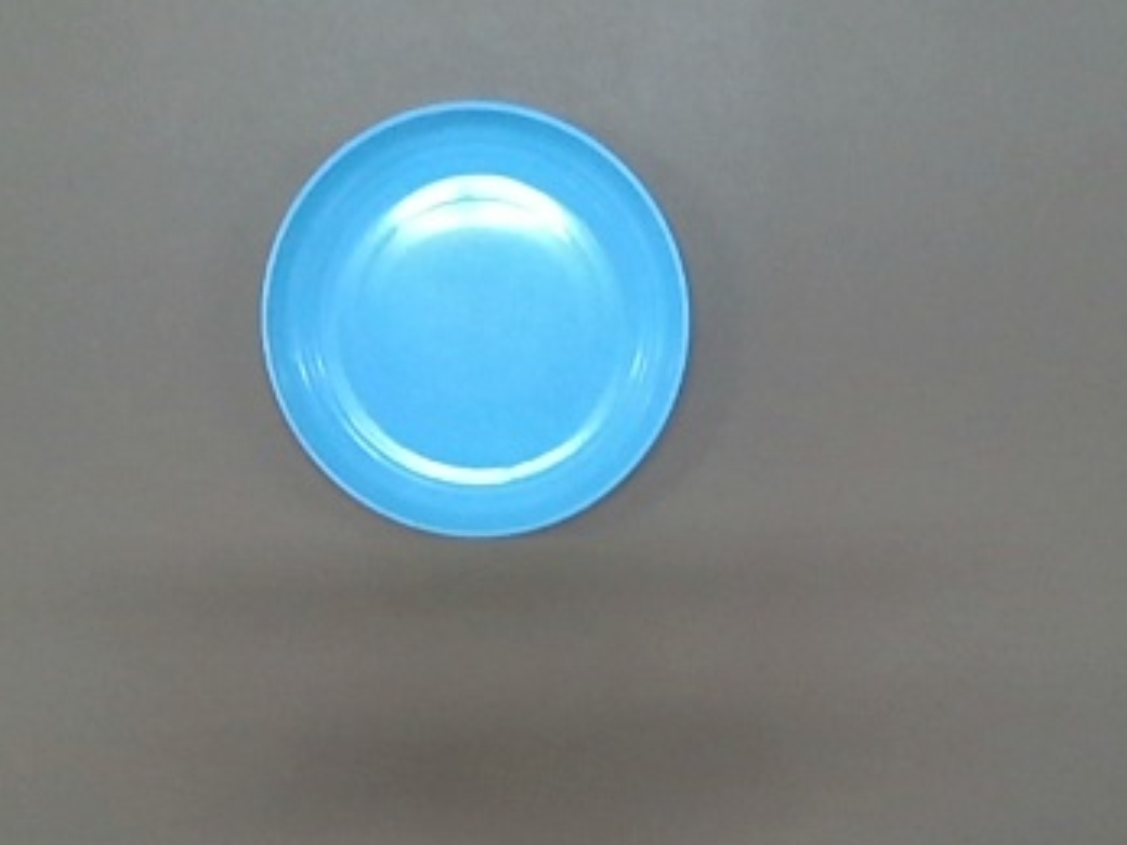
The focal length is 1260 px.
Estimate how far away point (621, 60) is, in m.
0.57
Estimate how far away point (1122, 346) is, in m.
0.60
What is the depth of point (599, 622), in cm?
64.0
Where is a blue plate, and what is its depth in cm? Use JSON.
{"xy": [479, 297], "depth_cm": 59.6}
